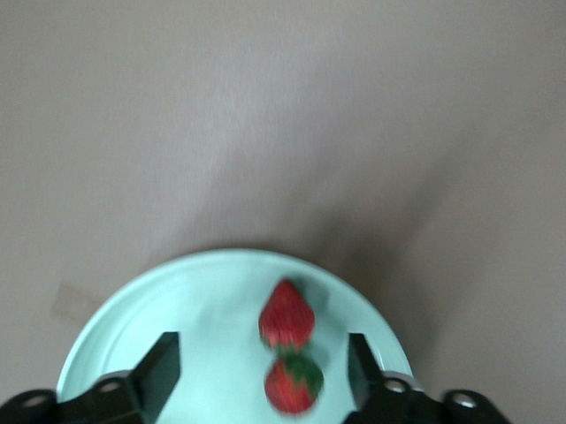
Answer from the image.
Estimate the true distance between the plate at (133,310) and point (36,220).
7.9 cm
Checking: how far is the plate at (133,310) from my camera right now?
19.1 cm
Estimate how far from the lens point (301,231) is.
20.0 cm
